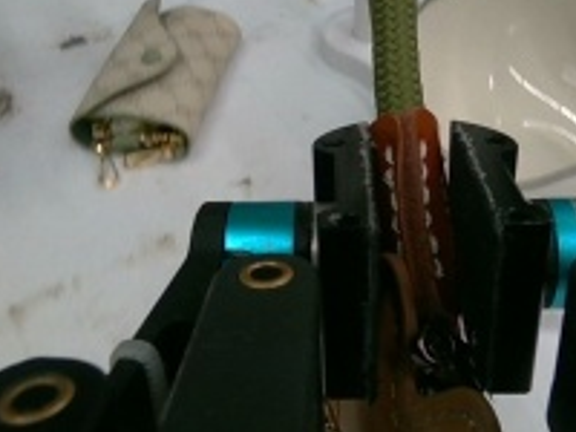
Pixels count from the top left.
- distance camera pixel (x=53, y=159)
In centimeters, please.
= 34.1
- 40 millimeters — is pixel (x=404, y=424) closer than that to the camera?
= Nope.
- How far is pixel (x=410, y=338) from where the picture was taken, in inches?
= 3.7
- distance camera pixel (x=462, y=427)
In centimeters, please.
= 9.0
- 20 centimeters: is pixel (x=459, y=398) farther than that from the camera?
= Nope.
